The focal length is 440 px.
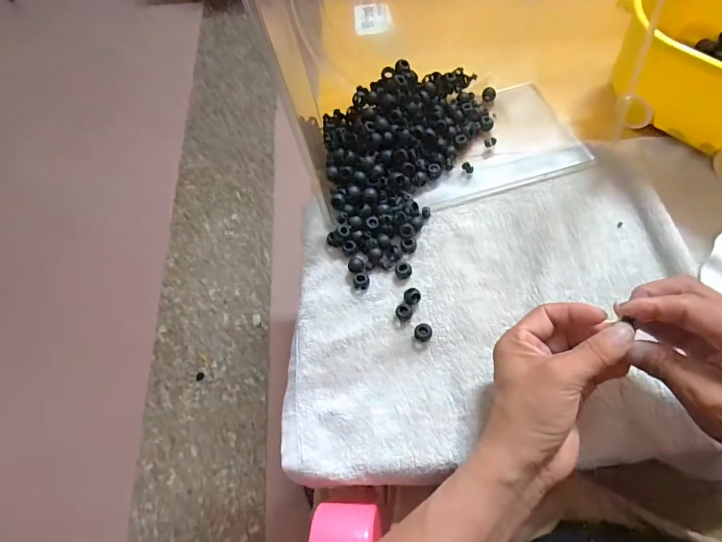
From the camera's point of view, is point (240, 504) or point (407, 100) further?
point (240, 504)

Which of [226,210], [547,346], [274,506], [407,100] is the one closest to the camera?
[547,346]

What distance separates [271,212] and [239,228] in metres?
0.083

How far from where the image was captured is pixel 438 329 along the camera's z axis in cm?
38.8

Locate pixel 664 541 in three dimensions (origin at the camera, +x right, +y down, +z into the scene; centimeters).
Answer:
(23.4, 20.8, 31.9)

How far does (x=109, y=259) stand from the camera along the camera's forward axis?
1338 mm

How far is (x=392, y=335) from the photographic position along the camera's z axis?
1.290 feet

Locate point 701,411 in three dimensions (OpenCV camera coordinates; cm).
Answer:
(21.4, 8.8, 25.8)

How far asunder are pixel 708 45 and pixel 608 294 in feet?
1.026

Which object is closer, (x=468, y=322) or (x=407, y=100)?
(x=468, y=322)

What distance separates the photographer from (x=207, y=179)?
46.13 inches

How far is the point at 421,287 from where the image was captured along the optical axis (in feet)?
1.340

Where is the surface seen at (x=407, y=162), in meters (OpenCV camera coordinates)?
(0.047, -0.109, 0.443)

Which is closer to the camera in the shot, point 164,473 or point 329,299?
point 329,299

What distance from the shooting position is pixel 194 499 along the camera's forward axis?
0.837 meters

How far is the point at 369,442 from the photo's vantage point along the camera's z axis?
1.172 feet

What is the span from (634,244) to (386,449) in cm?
29.5

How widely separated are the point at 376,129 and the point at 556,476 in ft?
1.137

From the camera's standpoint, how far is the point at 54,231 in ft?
4.128

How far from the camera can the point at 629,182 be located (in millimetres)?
418

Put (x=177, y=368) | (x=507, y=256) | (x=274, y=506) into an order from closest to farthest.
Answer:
1. (x=507, y=256)
2. (x=274, y=506)
3. (x=177, y=368)

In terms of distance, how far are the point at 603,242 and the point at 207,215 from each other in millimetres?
946

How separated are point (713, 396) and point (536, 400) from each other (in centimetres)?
10.6
